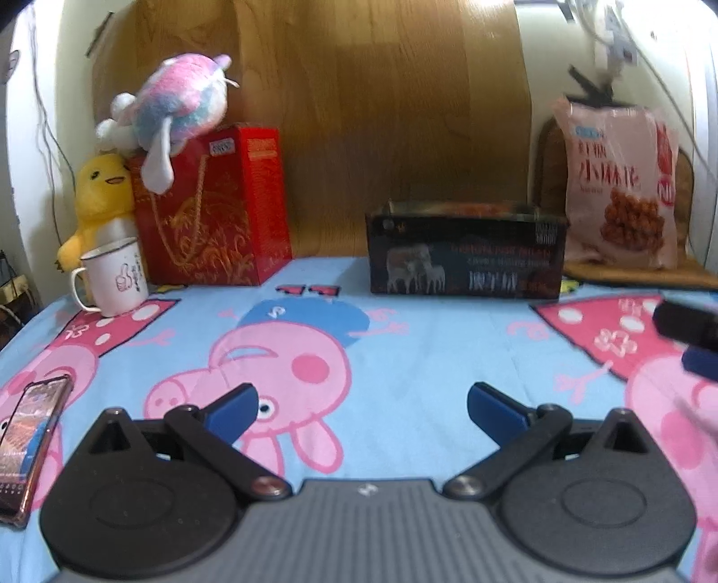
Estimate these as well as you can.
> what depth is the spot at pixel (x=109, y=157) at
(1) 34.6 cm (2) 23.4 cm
1
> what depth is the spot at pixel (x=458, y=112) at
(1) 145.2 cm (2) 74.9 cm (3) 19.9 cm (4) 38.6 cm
4
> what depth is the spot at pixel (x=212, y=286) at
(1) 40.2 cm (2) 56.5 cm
1
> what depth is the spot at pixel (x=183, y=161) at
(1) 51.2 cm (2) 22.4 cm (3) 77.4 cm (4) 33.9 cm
4
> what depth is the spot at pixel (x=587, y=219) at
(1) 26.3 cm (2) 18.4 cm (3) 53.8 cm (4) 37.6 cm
4
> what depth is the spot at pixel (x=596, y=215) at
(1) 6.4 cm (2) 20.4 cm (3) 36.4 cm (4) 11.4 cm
3
